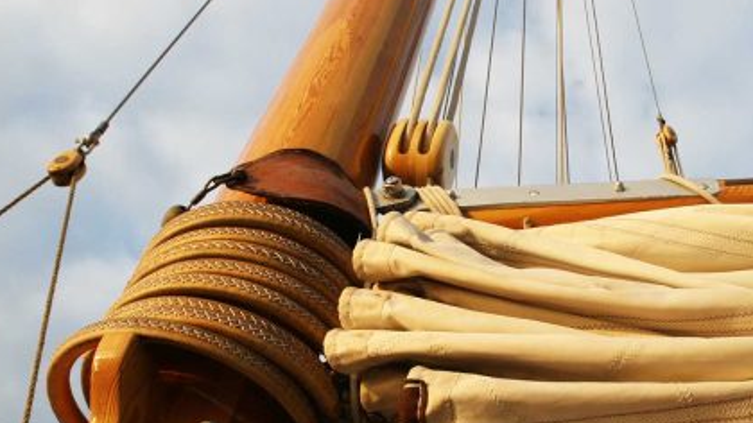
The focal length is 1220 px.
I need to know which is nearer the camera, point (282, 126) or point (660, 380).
Point (660, 380) is nearer the lens.
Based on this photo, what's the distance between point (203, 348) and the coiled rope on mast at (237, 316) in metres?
I get 0.07 m.
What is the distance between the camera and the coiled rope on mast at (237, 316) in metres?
Depth: 1.55 m.
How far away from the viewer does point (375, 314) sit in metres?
About 1.58 m from the camera.
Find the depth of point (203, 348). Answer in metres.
It's about 1.50 m away.
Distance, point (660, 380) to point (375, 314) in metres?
It's about 0.38 m.
